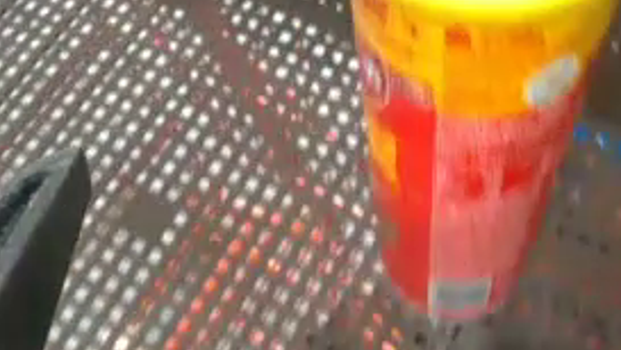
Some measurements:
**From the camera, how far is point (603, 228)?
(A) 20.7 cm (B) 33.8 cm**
B

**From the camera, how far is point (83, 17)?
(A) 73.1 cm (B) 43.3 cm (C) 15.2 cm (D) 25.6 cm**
B

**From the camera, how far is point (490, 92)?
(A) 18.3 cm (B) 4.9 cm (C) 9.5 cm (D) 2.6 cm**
A

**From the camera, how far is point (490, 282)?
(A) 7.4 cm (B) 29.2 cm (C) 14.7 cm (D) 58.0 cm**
B

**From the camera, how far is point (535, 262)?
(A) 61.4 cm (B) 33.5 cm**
B

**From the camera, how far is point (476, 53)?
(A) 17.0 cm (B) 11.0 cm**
A

